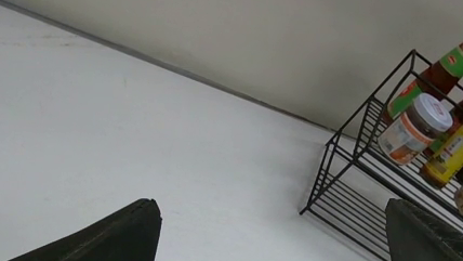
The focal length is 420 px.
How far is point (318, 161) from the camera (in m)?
0.768
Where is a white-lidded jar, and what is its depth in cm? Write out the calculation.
Pixel: (426, 119)
Edges: (389, 156), (441, 104)
Size in the image = sqrt((441 - 389)**2 + (156 - 104)**2) = 74 px
True size ~ 10.1 cm
Depth = focal length * true size / size in the image = 420 * 10.1 / 74 = 57.3 cm
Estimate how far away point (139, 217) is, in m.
0.127
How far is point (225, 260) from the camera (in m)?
0.540
